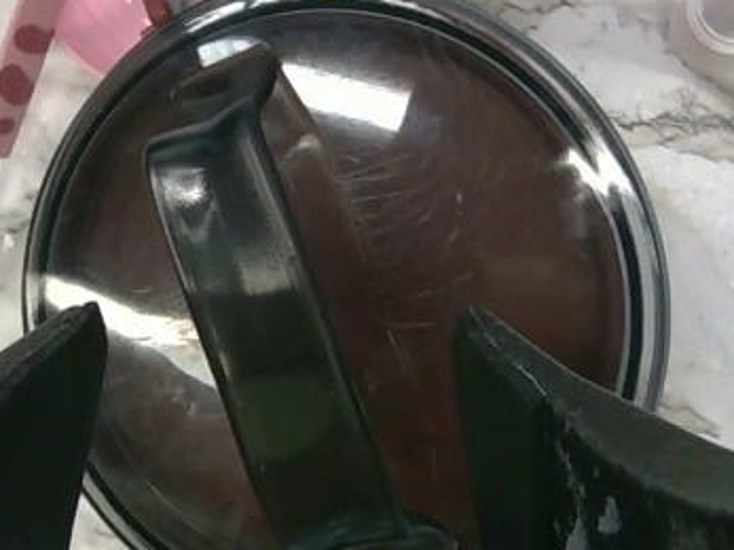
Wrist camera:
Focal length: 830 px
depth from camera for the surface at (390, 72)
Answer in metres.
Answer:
0.174 m
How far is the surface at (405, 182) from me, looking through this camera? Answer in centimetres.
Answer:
17.5 cm
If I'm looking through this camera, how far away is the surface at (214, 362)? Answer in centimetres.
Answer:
14.8 cm
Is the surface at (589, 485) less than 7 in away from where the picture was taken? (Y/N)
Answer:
Y
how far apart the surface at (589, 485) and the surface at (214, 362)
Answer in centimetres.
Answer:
8.4 cm
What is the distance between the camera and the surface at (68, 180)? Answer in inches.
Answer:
7.4 in
